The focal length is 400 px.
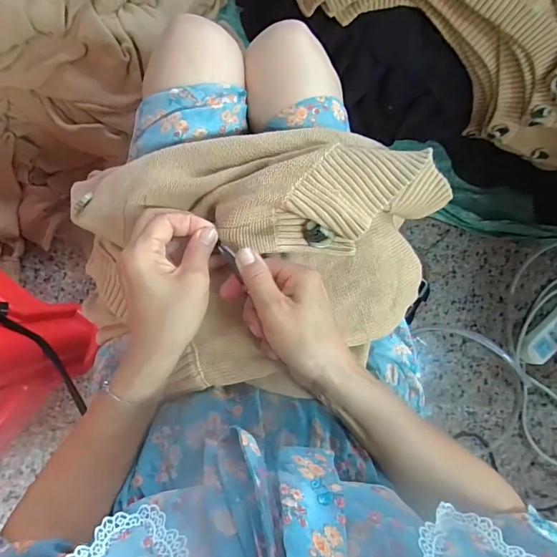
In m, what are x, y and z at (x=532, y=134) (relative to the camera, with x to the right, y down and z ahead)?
(0.414, -0.234, 0.653)

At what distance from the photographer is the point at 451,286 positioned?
809 mm

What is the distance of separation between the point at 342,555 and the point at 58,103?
71.5 cm

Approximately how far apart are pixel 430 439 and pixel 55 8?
0.72 meters

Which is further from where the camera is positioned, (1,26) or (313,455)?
(1,26)

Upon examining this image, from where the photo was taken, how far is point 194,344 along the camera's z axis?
1.167 ft

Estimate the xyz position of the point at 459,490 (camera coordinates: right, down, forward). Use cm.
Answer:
(13.6, 15.8, 30.0)

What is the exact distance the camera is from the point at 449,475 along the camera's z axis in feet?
0.99

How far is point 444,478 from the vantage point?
0.986 ft

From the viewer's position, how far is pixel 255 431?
32.7 centimetres

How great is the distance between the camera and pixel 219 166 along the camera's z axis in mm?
359

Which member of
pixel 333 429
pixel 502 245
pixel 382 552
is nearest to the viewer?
pixel 382 552

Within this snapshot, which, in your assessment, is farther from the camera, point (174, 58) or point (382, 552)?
point (174, 58)

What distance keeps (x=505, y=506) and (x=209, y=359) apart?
0.852ft

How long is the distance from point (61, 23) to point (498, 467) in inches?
43.11

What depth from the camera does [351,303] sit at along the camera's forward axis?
0.37m

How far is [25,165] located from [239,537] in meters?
0.72

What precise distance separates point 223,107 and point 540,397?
0.83m

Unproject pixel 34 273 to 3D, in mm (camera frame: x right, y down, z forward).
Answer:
(-454, -10, 745)

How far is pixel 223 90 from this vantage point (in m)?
0.38

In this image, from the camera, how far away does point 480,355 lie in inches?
32.02

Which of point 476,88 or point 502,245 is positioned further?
point 502,245

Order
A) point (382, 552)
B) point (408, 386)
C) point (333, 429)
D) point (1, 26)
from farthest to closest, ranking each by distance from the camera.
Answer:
point (1, 26) → point (408, 386) → point (333, 429) → point (382, 552)
